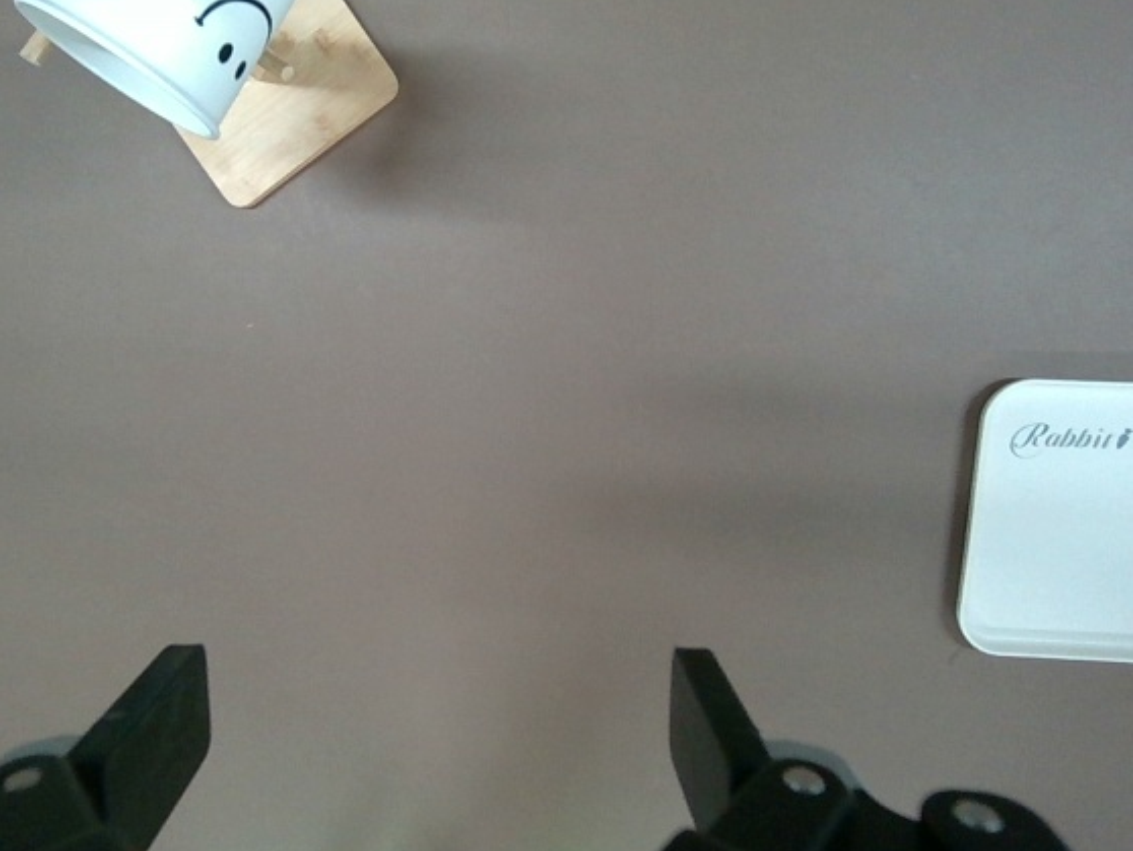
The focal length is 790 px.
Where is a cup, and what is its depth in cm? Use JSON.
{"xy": [173, 29], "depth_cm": 31.6}
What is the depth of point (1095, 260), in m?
0.581
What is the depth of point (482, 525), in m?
0.640
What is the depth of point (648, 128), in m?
0.588
